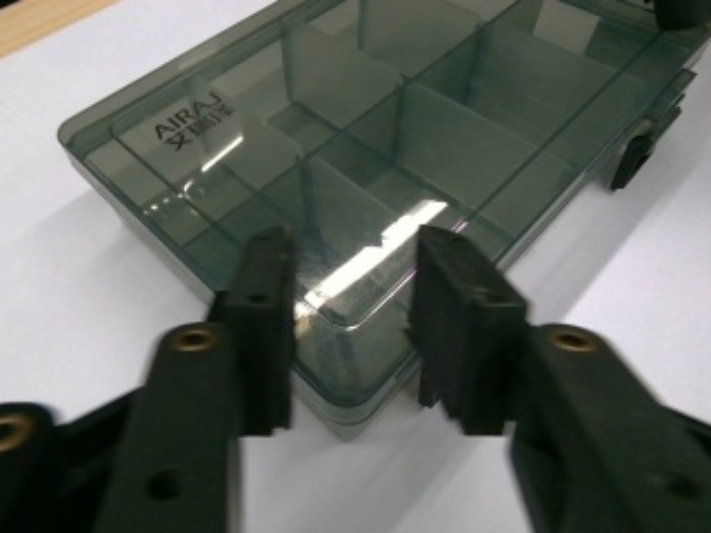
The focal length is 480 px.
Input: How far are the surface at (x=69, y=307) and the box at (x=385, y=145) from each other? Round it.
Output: 5 in or so.
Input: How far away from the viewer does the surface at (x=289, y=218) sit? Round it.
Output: 6 in, roughly.
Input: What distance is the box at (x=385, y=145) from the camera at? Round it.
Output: Close to 7 in.
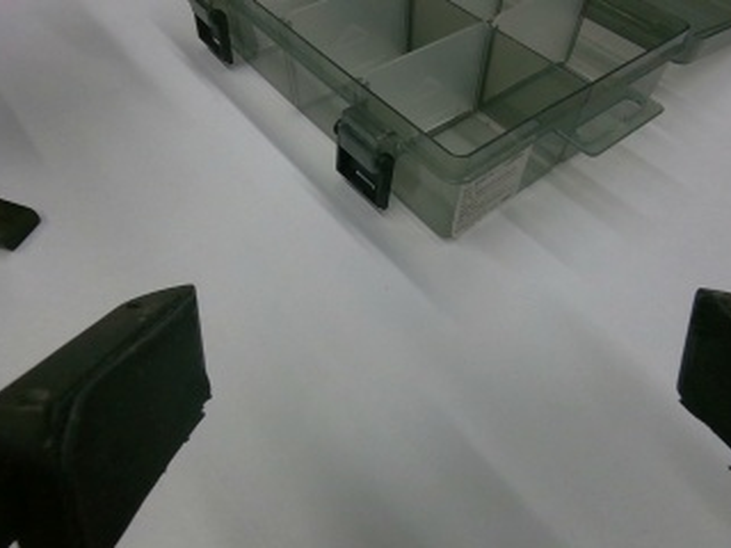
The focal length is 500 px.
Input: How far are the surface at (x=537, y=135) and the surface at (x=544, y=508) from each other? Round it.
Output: 4 in or so.
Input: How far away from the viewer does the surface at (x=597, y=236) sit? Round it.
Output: 7 in, roughly.
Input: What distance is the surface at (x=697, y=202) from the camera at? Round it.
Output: Close to 7 in.
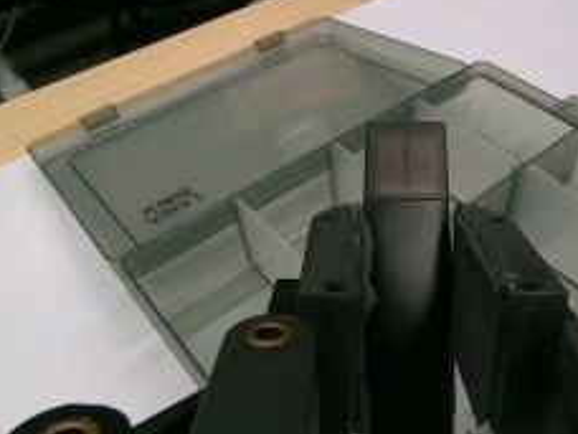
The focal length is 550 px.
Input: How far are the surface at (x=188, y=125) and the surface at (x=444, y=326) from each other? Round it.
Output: 10 in or so.
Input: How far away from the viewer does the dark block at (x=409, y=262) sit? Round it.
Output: 4 in, roughly.
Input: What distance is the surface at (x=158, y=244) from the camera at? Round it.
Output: Close to 9 in.
